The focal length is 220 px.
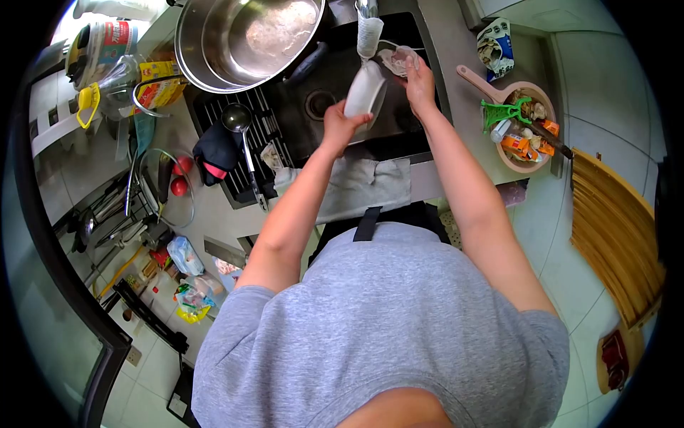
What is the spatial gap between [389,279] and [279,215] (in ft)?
0.736

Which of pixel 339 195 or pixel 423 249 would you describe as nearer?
pixel 423 249

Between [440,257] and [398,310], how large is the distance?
8.6 cm

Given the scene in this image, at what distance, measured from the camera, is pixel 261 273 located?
0.945ft

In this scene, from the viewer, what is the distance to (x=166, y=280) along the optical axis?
0.714 metres

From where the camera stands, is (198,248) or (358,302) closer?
(358,302)

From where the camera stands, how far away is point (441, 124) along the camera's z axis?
12.82 inches

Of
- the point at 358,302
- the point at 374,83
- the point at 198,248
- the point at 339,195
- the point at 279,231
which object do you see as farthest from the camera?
the point at 198,248

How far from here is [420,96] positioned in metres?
0.334

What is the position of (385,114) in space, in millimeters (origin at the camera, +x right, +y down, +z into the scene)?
(178, -368, 754)

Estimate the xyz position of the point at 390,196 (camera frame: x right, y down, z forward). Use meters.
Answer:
(0.134, -0.039, 0.552)

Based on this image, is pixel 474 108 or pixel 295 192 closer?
pixel 295 192

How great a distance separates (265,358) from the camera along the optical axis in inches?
5.78

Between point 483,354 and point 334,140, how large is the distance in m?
0.399

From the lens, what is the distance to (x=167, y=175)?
20.28 inches

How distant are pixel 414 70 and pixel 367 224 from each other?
311 millimetres

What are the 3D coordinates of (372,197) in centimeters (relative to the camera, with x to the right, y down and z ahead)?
(8.9, -3.9, 55.9)

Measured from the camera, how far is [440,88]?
15.75 inches

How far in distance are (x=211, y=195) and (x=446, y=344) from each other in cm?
72.1

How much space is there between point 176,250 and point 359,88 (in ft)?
2.808

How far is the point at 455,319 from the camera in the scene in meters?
0.170

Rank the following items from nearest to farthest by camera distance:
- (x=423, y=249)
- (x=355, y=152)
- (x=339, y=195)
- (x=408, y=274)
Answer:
(x=408, y=274), (x=423, y=249), (x=339, y=195), (x=355, y=152)

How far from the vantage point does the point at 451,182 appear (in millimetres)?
329
